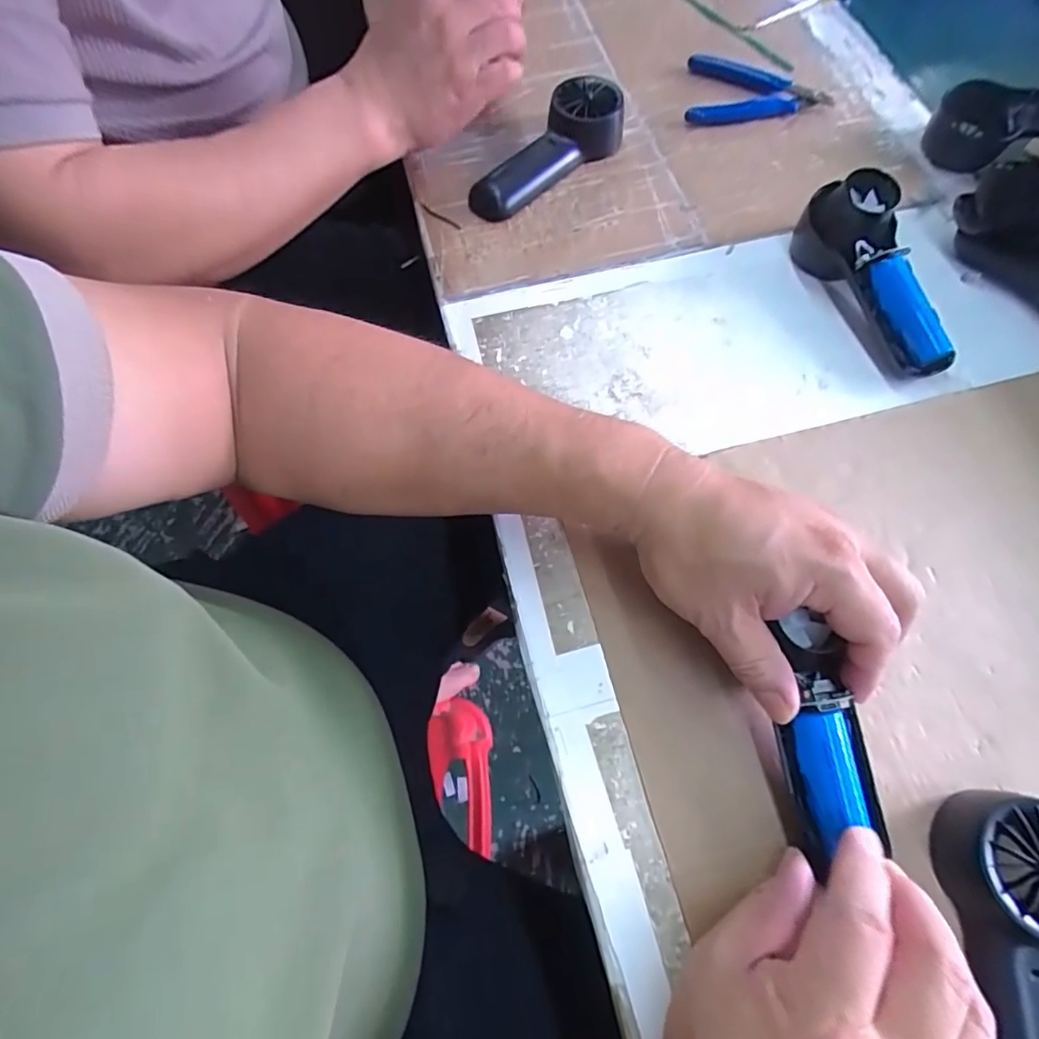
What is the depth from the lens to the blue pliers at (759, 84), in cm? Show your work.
Edge pixels: (688, 60), (831, 102)
Physical size across the line of sight ≈ 12.8 cm
Size in pixels = sqrt((831 - 688)^2 + (102 - 60)^2) = 149 px
Focal length ≈ 570 px
Depth = focal length * physical size / size in pixels = 570 * 12.8 / 149 = 49.0 cm
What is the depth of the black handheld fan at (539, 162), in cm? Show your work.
Edge pixels: (614, 82), (494, 223)
Physical size across the line of sight ≈ 14.5 cm
Size in pixels = sqrt((614 - 494)^2 + (223 - 82)^2) = 185 px
Depth = focal length * physical size / size in pixels = 570 * 14.5 / 185 = 44.7 cm
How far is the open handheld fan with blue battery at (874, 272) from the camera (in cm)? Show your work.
Edge pixels: (856, 169), (926, 376)
Physical size across the line of sight ≈ 14.8 cm
Size in pixels = sqrt((926 - 856)^2 + (376 - 169)^2) = 219 px
Depth = focal length * physical size / size in pixels = 570 * 14.8 / 219 = 38.5 cm
